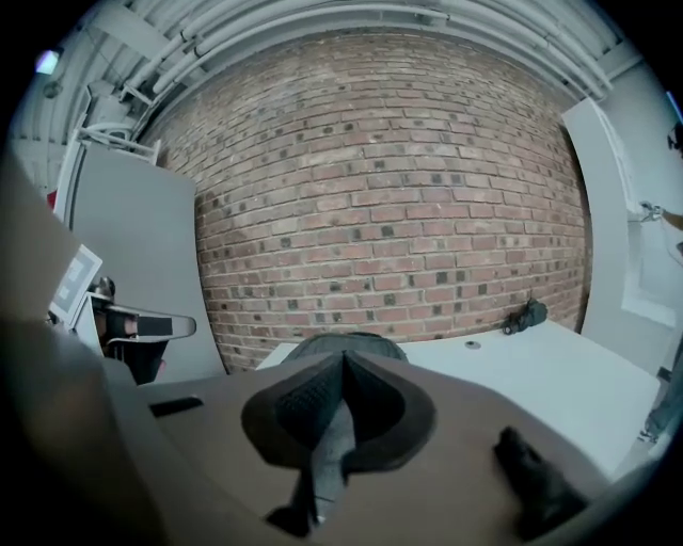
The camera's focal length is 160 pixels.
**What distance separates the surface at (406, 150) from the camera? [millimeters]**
480 millimeters

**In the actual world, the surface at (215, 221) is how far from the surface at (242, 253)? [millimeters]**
227 millimeters

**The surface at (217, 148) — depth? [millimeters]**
553 millimeters

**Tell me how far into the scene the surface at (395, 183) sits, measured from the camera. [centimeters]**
50.3 centimeters

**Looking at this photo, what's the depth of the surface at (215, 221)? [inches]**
23.6 inches

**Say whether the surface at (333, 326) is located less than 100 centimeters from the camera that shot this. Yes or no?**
yes

